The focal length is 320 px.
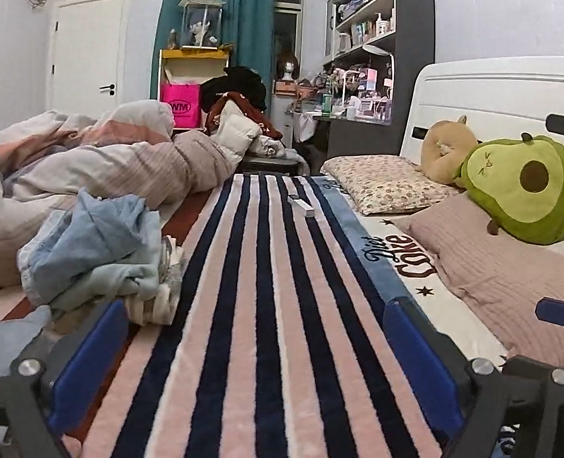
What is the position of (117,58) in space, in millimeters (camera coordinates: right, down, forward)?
(-1643, -1713, 2604)

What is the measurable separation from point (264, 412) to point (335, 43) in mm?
2823

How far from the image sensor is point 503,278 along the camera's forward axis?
0.501 metres

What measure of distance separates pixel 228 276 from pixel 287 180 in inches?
32.94

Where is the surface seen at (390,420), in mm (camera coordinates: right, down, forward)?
(129, 224, 312)

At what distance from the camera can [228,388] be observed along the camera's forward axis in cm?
34.9

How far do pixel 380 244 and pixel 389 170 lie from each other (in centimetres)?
64.3

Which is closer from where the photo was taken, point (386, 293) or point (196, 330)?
point (196, 330)

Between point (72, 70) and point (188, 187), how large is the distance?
290.9cm

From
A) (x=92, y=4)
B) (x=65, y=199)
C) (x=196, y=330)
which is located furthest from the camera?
(x=92, y=4)

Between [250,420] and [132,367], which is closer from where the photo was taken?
[250,420]

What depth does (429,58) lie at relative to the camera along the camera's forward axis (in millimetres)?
1454

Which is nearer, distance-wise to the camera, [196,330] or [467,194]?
[196,330]

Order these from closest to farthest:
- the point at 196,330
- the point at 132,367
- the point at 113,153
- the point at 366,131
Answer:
the point at 132,367, the point at 196,330, the point at 113,153, the point at 366,131

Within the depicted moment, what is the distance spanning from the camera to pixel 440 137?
1143 mm

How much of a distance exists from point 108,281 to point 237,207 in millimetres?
657

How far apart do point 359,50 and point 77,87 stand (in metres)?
2.804

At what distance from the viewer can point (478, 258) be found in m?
0.592

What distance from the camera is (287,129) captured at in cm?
301.7

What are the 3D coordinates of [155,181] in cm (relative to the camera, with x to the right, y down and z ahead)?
(-33.3, -12.3, 79.5)

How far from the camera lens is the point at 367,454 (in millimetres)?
269

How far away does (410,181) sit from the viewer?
1080 mm

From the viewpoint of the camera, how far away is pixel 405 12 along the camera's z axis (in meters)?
1.345
